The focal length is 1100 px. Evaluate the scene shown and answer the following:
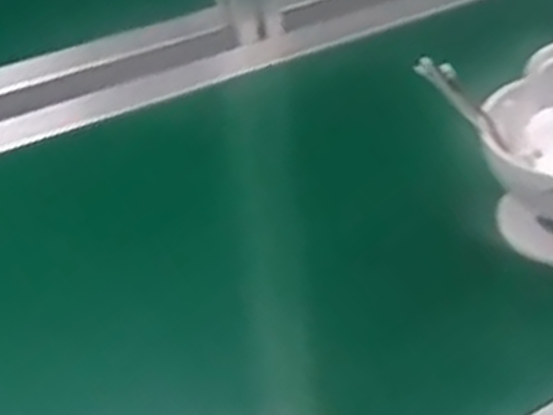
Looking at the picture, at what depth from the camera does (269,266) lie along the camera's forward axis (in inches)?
42.92

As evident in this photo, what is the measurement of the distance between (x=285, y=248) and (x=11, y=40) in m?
0.47

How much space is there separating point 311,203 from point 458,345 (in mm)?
186

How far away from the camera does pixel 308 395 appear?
1135 mm

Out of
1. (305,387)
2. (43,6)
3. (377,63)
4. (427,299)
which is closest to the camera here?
(377,63)

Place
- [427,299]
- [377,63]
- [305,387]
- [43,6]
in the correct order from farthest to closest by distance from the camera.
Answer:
[43,6] > [305,387] > [427,299] > [377,63]

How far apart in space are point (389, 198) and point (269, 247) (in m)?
0.16

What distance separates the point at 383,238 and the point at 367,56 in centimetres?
18.4

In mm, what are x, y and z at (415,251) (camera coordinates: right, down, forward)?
(123, 39, 972)

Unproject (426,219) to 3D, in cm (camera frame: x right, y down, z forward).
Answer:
(12.8, 1.1, 94.3)

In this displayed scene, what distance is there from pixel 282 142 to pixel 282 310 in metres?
0.19

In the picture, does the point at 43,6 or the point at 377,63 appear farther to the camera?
the point at 43,6

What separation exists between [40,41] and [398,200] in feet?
1.86

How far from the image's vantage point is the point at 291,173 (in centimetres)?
101.4

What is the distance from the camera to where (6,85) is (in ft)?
3.11

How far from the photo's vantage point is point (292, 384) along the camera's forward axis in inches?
44.87

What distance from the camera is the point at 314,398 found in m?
1.13

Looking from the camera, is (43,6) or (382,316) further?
(43,6)

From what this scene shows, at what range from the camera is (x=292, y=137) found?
99.1cm

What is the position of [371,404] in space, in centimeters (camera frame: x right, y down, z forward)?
(9.4, 19.1, 108.7)

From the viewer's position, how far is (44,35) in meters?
1.33

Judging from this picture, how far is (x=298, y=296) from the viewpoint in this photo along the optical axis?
108.8cm
